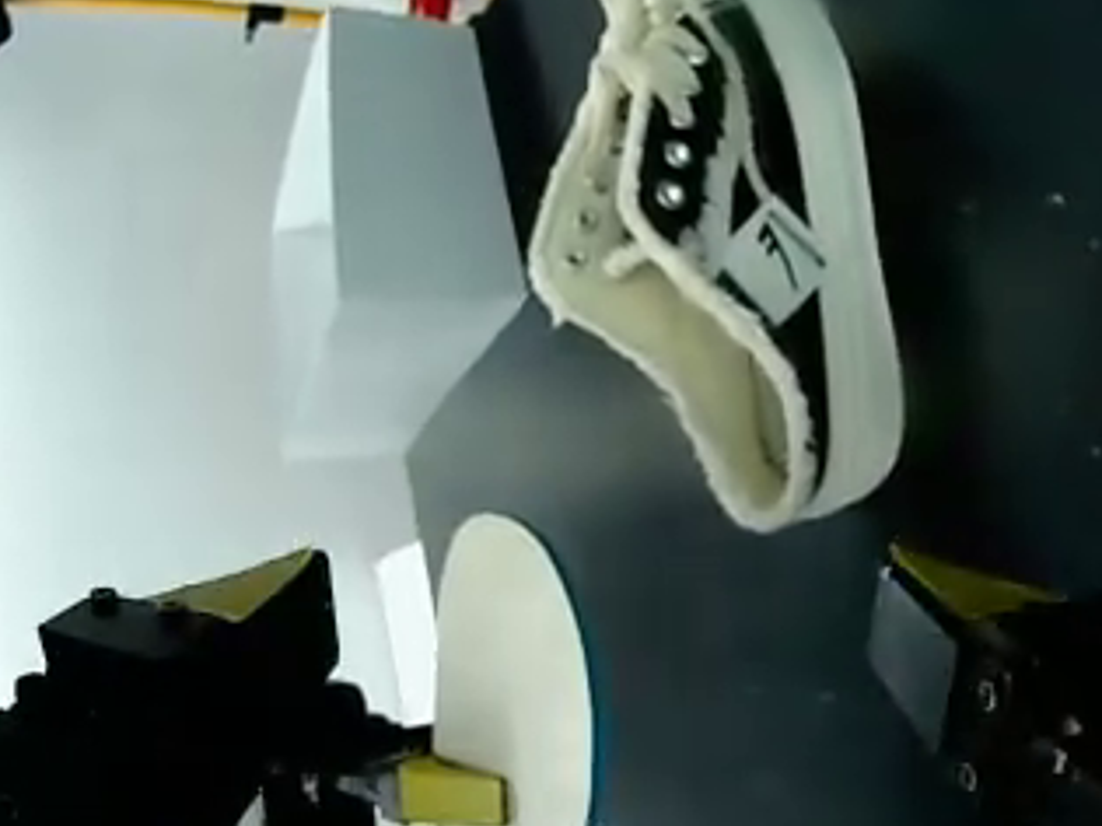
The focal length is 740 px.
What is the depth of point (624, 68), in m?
0.277
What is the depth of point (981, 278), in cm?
23.5
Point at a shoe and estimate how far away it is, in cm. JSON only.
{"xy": [729, 225], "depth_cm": 25.3}
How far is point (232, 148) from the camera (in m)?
1.797
